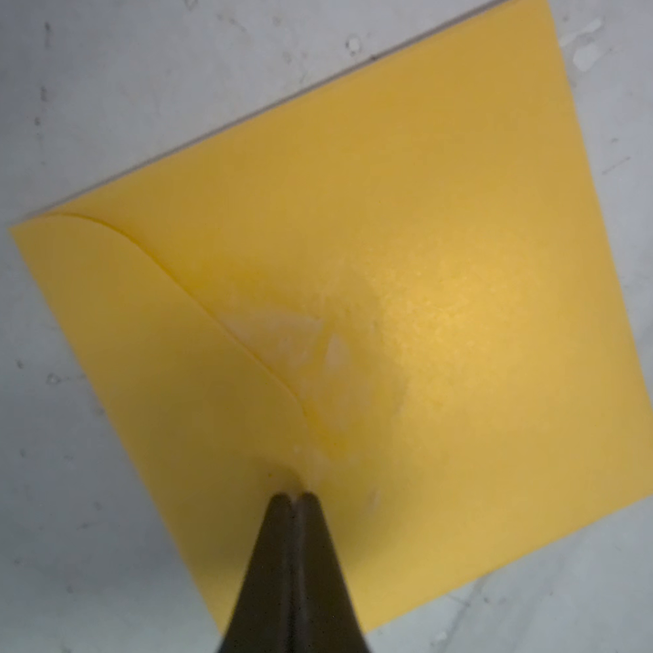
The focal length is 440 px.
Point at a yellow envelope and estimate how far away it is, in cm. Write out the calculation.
Pixel: (393, 262)
Edge pixels: (130, 456), (607, 238)
Apparent span = √((607 - 130)² + (456 - 238)²) = 524 px
Actual span ≈ 11.0 cm
Distance = focal length × actual span / apparent span = 440 × 11.0 / 524 = 9.2 cm
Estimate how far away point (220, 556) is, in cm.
9.8
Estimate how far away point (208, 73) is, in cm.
8.3
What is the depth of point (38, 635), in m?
0.098
